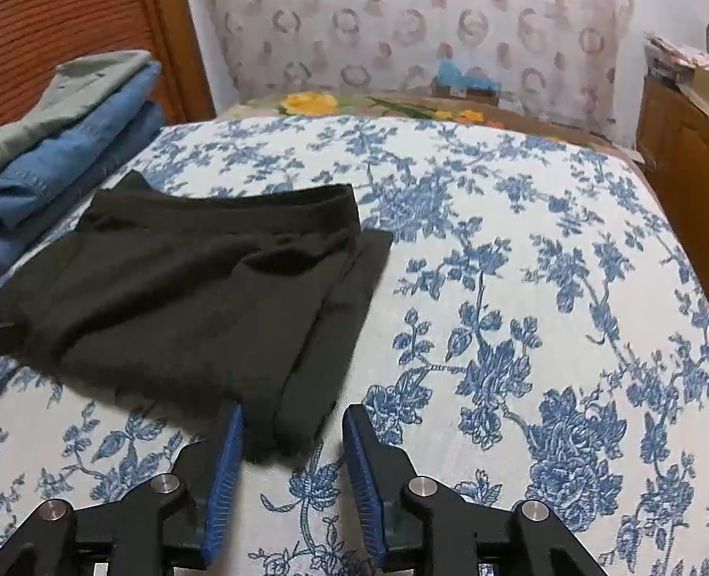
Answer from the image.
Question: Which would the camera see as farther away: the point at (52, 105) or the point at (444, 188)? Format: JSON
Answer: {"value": "point at (52, 105)"}

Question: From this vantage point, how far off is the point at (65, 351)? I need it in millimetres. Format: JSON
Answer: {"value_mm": 149}

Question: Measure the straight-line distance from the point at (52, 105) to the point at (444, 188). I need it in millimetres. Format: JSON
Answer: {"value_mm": 418}

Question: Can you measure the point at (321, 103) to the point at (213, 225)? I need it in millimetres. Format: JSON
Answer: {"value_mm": 1215}

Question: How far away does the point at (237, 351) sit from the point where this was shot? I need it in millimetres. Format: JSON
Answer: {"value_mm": 148}

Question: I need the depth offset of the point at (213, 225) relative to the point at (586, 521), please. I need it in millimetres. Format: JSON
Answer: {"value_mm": 111}

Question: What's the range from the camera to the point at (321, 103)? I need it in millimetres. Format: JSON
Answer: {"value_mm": 1252}

